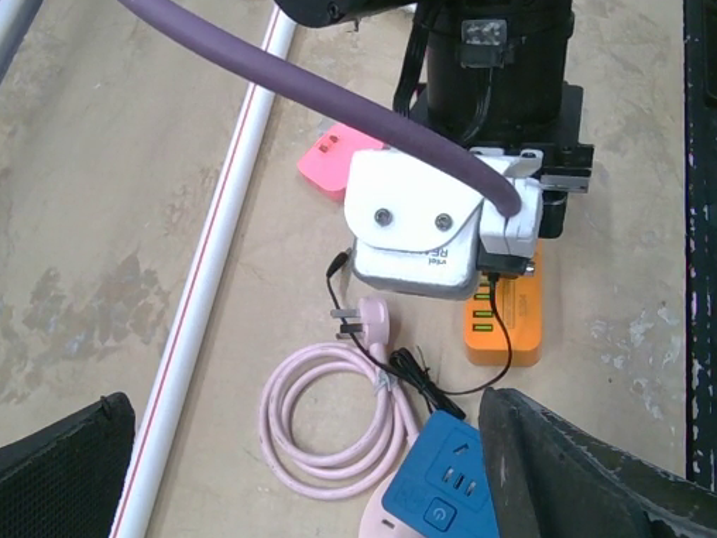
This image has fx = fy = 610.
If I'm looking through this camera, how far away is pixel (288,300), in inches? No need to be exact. 19 inches.
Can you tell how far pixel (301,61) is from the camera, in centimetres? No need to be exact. 59 centimetres.
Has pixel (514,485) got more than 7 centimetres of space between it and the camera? Yep.
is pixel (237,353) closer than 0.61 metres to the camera Yep.
